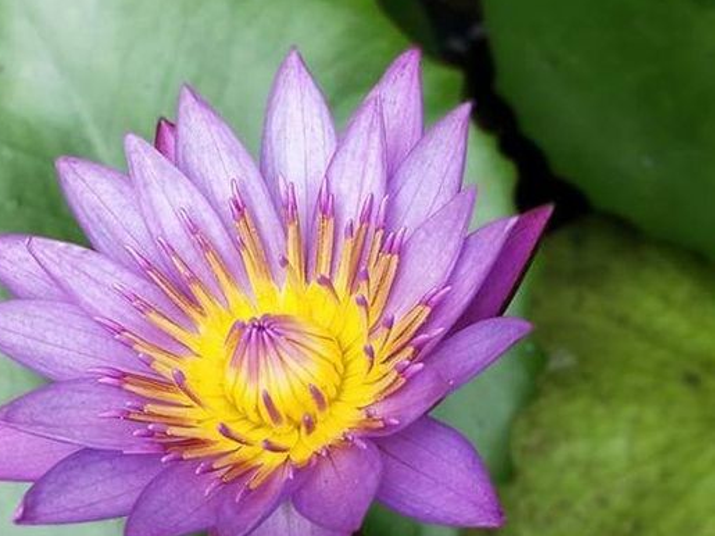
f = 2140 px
Estimate the flower center's real width, not how big it looks in the image. In centimetres, please.
Approx. 2.3 centimetres
